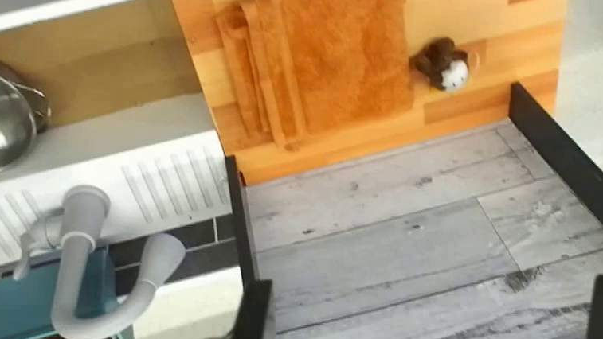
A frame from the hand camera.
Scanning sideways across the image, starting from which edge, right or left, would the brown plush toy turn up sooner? right
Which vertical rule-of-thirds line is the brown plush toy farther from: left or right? left
